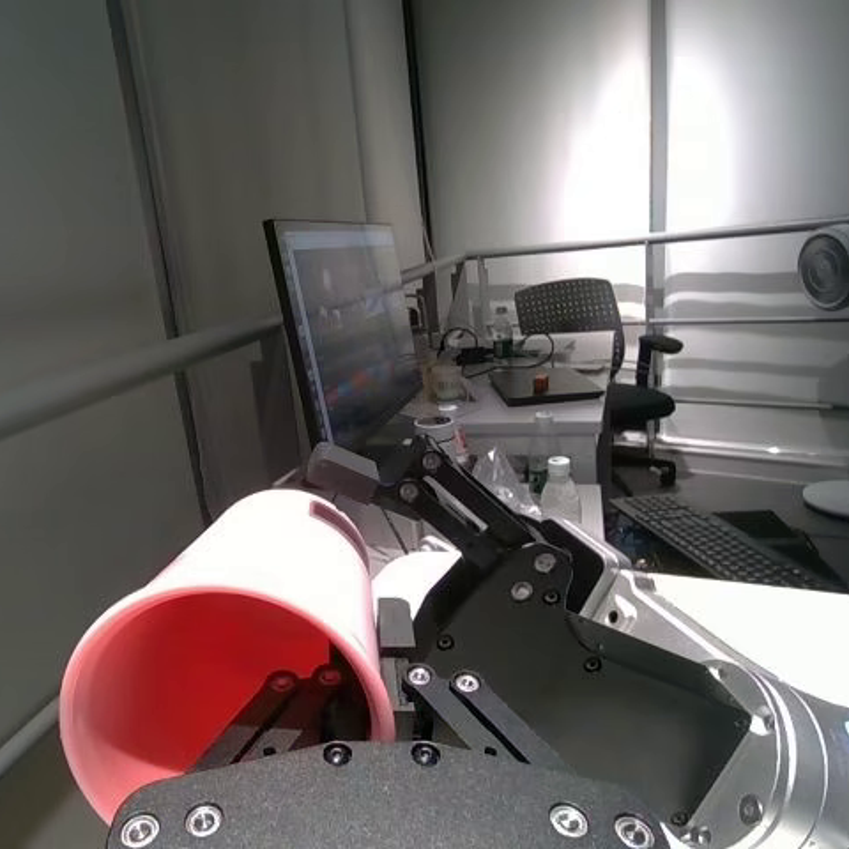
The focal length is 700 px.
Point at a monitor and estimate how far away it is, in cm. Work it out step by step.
Position in the image: (335, 269)
Edges: (326, 223), (372, 436)
Size in pixels = √((372 - 326)² + (436 - 223)²) = 218 px
Real size ≈ 36.6 cm
Depth = focal length × real size / size in pixels = 700 × 36.6 / 218 = 117.5 cm
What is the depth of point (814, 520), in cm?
245.0
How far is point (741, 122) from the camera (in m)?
2.527
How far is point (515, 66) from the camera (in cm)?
284.9
